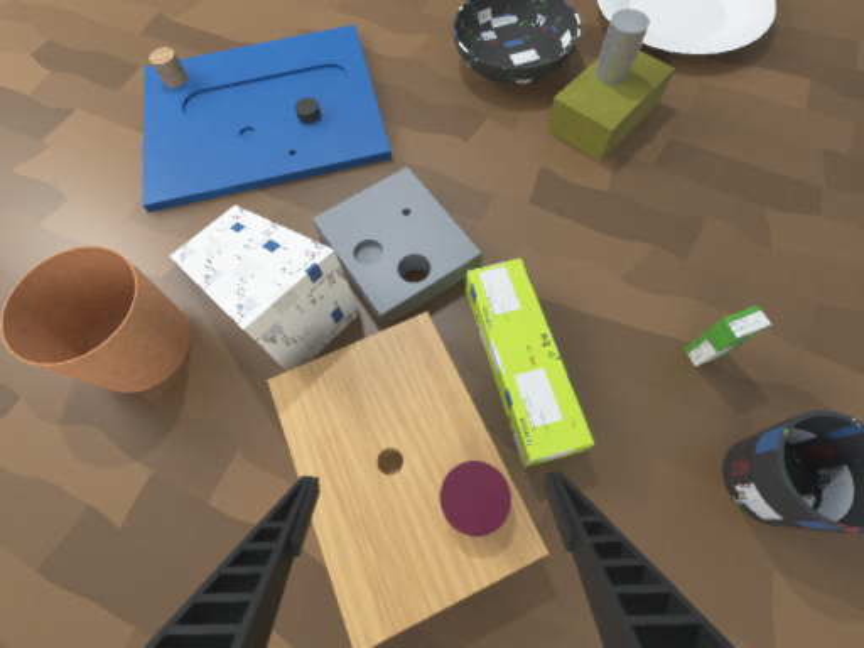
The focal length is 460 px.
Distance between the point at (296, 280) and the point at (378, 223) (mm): 107
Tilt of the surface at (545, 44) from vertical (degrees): 89
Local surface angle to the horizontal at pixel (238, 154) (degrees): 0
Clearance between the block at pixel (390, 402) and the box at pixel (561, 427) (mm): 15
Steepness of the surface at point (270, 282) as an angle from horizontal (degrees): 29
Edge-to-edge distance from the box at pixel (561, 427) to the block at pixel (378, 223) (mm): 10
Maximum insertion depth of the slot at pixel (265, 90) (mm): 4
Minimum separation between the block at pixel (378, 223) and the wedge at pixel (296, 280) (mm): 8
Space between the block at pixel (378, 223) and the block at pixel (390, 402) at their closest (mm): 15
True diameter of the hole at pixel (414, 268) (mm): 24
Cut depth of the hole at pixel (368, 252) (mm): 6
